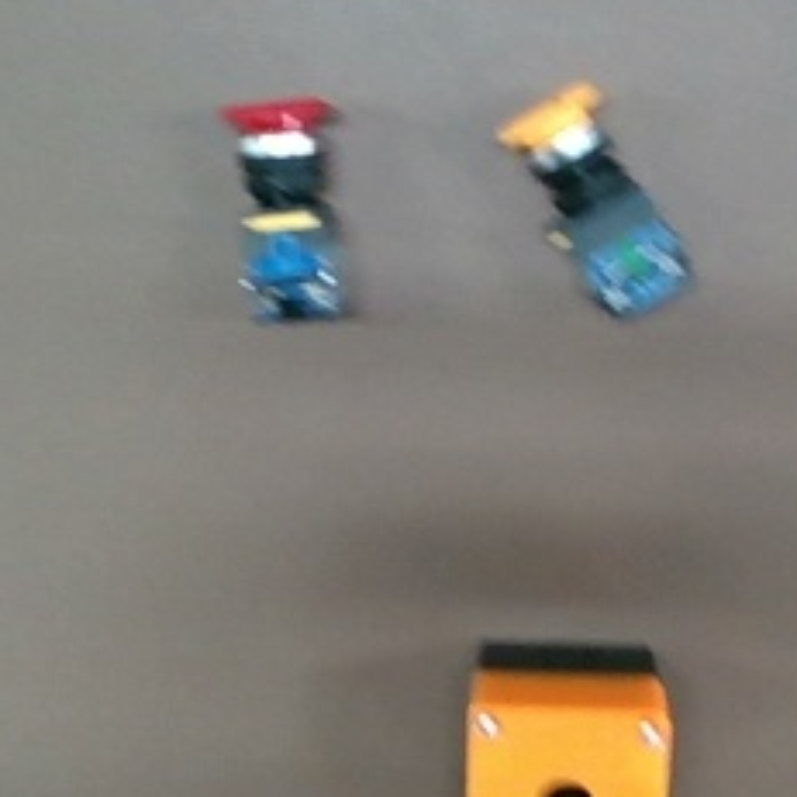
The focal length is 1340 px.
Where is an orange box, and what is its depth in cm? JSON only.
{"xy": [567, 778], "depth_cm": 48.8}
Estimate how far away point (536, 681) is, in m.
0.51
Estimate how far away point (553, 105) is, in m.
0.49
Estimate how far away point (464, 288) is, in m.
0.51
